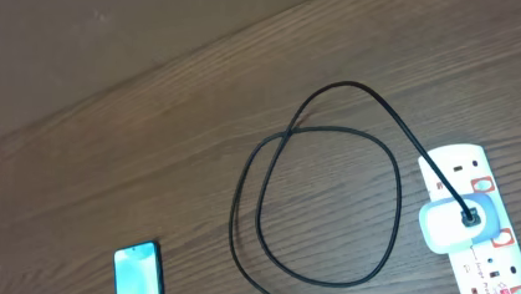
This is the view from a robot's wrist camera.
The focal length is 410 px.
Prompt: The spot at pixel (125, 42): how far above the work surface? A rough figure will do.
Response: 66 mm

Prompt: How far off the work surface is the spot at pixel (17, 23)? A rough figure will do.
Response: 162 mm

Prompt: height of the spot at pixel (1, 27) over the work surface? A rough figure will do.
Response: 166 mm

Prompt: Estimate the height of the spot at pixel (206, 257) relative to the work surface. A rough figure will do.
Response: 0 mm

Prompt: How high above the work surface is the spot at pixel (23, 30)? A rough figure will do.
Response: 150 mm

